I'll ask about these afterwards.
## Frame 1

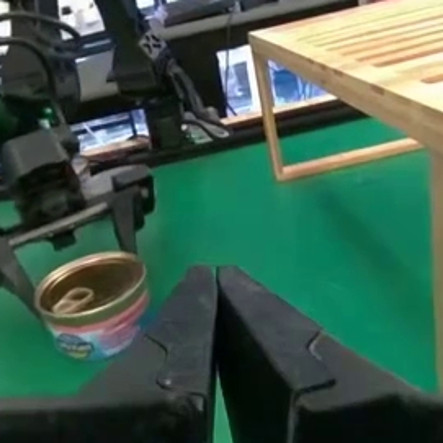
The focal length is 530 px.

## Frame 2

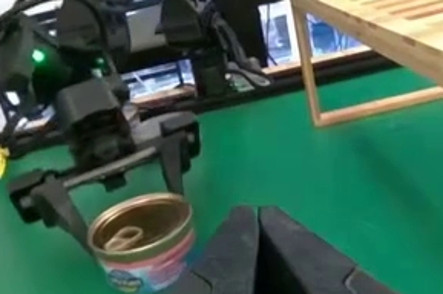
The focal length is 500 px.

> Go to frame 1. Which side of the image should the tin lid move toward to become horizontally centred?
Right
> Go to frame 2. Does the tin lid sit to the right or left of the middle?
Left
